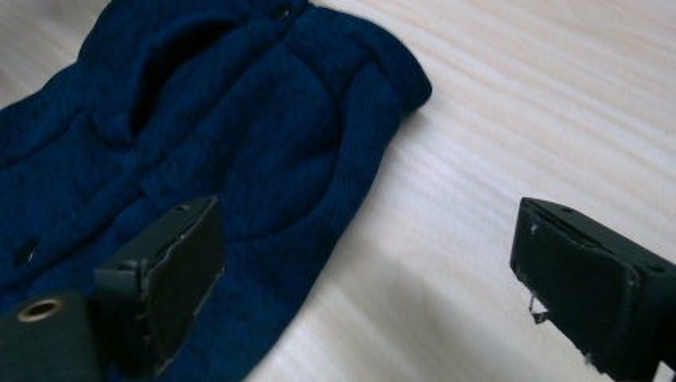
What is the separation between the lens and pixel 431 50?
190mm

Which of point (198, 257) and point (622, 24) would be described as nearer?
point (198, 257)

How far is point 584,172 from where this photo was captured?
15.6 centimetres

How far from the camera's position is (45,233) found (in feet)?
0.55

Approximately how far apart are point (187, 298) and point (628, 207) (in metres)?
0.18

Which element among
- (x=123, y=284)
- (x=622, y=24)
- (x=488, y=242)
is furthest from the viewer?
(x=622, y=24)

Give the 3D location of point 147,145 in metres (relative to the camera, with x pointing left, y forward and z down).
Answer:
(0.090, 0.163, -0.021)

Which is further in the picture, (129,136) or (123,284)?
(129,136)

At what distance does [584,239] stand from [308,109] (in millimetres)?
118

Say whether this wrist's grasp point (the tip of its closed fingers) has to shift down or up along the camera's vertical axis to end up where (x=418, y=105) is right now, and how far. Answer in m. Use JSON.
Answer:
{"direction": "up", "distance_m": 0.048}

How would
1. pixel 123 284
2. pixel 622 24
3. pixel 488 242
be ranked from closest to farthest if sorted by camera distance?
pixel 123 284
pixel 488 242
pixel 622 24

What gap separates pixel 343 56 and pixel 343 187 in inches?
2.43

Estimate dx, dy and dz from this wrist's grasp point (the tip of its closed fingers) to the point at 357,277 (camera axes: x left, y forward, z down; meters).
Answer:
(0.000, 0.041, 0.032)

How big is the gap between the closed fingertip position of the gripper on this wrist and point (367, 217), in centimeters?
5.0

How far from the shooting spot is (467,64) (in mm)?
184

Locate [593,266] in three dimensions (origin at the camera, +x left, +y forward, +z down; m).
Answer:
(-0.049, 0.066, 0.015)

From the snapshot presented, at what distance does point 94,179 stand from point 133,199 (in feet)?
0.09

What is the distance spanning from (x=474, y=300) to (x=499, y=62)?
0.403 ft

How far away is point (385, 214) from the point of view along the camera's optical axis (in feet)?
0.53

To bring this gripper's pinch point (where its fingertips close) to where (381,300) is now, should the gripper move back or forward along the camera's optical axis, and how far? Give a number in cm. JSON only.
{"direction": "forward", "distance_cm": 3.6}

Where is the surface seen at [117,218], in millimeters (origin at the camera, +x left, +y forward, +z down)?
(103, 161, 13)

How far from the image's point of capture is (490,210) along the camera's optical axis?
0.16 m

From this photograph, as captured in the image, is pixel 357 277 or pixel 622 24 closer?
pixel 357 277

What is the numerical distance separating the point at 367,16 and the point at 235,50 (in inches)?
3.34

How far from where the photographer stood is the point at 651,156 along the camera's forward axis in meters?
0.16

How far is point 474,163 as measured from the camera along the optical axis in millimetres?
164

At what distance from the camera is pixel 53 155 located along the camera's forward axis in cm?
18.3
